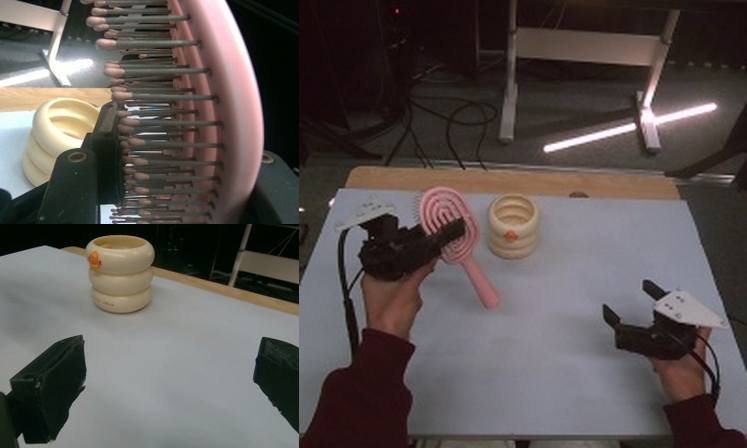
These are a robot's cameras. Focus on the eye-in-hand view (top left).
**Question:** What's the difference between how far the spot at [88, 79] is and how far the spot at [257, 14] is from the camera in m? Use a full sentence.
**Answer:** Along the optical axis, the spot at [88, 79] lies beyond the spot at [257, 14] by 0.709 m.

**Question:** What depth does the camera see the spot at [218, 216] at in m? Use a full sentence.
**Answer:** The spot at [218, 216] has a depth from the camera of 0.071 m.

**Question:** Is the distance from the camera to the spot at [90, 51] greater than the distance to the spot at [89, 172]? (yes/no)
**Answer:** yes

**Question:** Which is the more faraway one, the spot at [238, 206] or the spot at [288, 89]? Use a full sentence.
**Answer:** Between the spot at [238, 206] and the spot at [288, 89], the greater distance from the camera belongs to the spot at [288, 89].

